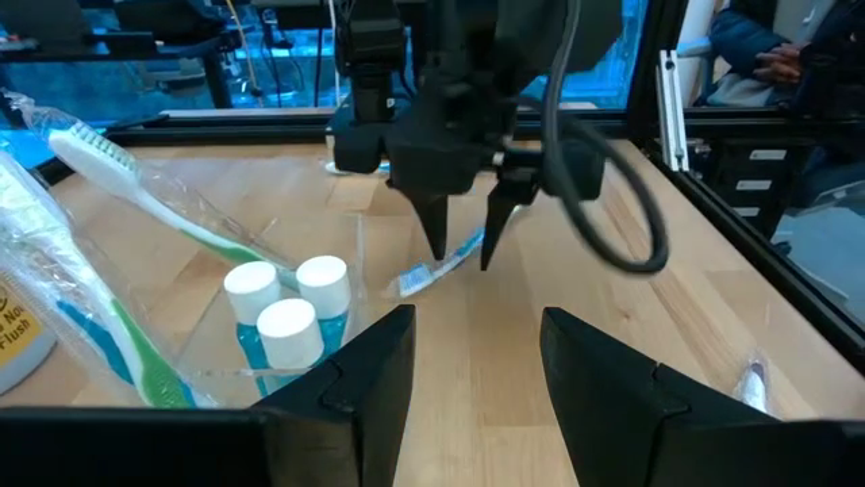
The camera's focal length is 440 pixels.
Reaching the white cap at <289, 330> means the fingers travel 6.6 centimetres to the left, 3.1 centimetres down and 4.9 centimetres forward.
